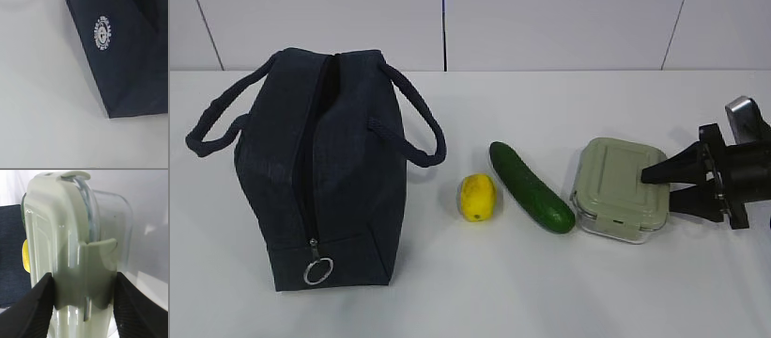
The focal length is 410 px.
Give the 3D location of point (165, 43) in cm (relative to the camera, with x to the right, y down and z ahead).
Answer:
(6.4, -3.2, 33.9)

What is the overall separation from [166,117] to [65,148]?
0.114 metres

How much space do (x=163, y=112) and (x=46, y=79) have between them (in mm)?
126

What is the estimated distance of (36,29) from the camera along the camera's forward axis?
49.1cm

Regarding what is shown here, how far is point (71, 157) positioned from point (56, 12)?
0.669ft

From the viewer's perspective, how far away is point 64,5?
1.722 ft

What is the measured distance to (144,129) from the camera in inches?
16.77

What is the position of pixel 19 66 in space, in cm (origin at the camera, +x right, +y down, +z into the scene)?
(-7.2, -2.0, 45.2)

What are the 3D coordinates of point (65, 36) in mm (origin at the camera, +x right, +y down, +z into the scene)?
(-22, -56, 491)

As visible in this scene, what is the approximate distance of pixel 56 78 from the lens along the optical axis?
0.450 m

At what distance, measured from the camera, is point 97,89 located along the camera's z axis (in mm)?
449

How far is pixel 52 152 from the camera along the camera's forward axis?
1.287 ft

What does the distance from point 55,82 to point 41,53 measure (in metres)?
0.045

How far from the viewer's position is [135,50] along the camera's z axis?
1.188 ft

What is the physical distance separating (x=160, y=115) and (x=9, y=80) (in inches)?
6.45

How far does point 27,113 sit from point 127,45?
123 millimetres

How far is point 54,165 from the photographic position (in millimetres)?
384

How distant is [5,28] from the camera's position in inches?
19.06
